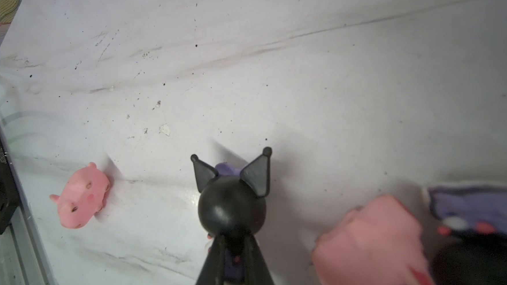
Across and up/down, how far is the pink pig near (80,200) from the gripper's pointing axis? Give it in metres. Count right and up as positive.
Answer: (-0.123, -0.027)
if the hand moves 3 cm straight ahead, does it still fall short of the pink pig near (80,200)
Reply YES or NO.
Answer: YES
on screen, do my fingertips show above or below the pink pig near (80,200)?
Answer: below
